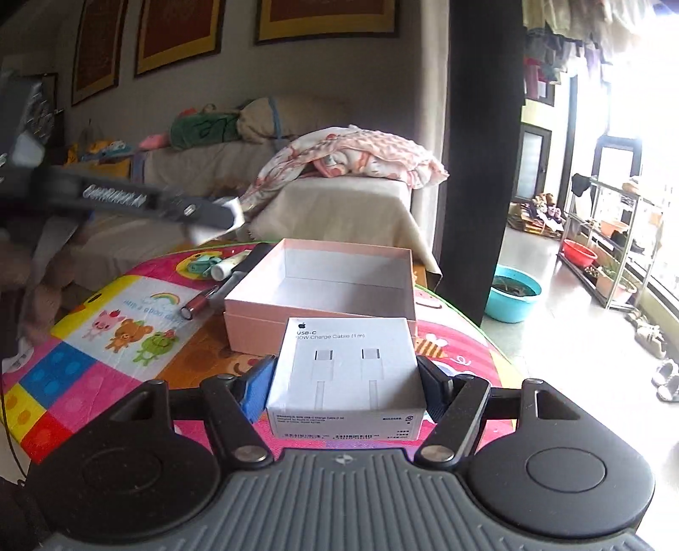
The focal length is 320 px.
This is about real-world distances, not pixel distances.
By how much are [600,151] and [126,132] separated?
3.839 m

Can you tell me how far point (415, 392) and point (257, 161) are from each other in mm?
1306

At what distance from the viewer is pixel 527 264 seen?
6.784ft

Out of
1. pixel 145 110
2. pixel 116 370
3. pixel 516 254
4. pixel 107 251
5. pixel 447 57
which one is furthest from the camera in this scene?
pixel 516 254

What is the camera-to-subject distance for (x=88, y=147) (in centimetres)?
149.3

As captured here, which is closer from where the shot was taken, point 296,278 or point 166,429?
point 166,429

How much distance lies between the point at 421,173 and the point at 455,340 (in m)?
0.445

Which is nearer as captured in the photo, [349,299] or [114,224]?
[349,299]

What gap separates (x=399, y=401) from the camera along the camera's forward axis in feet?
0.338

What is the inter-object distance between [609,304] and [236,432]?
7.311 ft

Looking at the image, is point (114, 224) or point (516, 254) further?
point (516, 254)

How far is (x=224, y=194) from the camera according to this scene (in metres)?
1.126

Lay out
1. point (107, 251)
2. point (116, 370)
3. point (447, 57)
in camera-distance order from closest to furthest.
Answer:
point (116, 370) → point (447, 57) → point (107, 251)

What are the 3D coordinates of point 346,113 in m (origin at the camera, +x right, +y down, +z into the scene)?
(0.007, -0.706, 1.160)

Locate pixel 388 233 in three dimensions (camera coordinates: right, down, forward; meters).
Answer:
(0.086, -0.101, 0.603)

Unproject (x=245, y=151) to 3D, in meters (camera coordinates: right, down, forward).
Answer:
(-0.421, -0.573, 1.215)

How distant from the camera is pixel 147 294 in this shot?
43.0 cm

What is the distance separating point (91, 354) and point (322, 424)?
1.217 ft

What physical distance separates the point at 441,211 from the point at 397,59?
732 mm

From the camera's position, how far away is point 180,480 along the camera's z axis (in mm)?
44

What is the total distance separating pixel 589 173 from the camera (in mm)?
2207

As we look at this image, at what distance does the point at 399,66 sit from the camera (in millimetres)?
1108

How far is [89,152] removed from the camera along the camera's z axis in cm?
147.4
